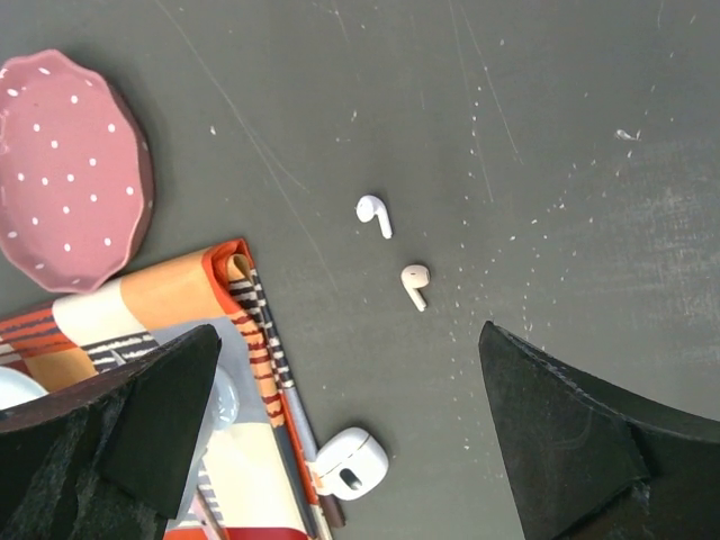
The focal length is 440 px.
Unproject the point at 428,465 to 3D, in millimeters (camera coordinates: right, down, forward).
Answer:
(50, 139, 319)

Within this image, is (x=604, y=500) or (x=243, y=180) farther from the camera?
(x=243, y=180)

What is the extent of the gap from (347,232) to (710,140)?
213 mm

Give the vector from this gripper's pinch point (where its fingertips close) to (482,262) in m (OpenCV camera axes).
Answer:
(0.082, -0.027, 0.132)

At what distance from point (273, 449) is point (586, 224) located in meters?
0.28

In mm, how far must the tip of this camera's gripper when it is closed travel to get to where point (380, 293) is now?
160

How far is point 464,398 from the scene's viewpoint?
301 millimetres

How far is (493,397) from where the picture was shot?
0.448 ft

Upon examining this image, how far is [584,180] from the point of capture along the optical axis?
253mm

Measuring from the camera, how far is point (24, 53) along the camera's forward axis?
379mm

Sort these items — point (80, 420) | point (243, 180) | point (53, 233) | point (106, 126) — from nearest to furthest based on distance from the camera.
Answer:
point (80, 420), point (243, 180), point (106, 126), point (53, 233)

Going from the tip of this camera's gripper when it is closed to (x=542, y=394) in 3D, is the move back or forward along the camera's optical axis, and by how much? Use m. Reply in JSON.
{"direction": "back", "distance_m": 0.048}

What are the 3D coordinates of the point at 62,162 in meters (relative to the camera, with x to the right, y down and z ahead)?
(-0.255, -0.095, 0.374)

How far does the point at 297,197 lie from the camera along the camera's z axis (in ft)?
1.04

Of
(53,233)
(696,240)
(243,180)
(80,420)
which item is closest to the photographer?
(80,420)

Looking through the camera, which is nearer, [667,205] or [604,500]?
[604,500]

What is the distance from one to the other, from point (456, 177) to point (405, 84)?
0.219 feet

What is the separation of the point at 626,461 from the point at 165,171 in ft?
1.19

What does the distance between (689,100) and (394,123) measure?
0.16m

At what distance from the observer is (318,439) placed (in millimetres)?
347

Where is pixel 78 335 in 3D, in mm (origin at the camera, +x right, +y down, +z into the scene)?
(-256, 57, 397)

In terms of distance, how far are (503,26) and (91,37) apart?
1.049 feet

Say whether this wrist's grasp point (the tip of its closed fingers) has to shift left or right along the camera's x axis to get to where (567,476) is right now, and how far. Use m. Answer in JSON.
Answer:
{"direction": "right", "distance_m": 0.046}

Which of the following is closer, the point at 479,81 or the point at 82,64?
the point at 479,81

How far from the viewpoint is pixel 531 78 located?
0.25m

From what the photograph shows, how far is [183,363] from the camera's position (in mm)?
119

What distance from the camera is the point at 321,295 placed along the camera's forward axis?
32.4cm
